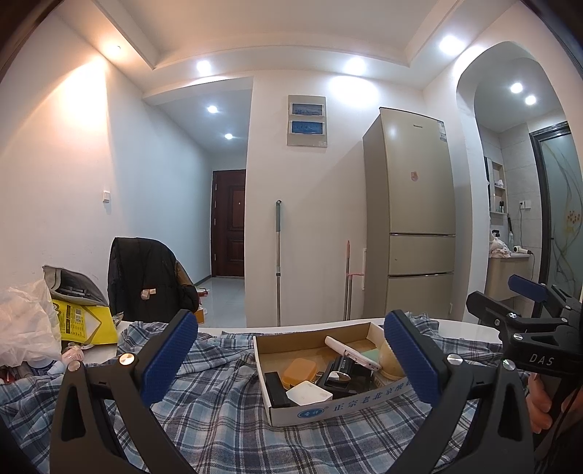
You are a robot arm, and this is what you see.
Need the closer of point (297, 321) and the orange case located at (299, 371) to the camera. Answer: The orange case located at (299, 371).
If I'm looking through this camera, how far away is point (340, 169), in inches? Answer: 65.7 inches.
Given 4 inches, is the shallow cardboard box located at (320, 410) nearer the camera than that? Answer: No.
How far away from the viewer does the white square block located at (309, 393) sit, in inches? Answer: 9.1 inches.
